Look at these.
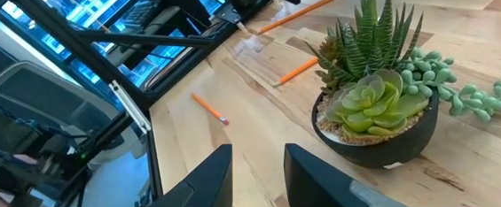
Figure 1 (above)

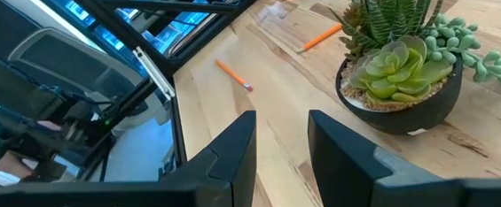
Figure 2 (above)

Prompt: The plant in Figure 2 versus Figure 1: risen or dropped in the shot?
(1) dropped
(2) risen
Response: (2) risen

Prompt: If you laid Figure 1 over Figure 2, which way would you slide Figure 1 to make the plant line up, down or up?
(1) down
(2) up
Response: (2) up

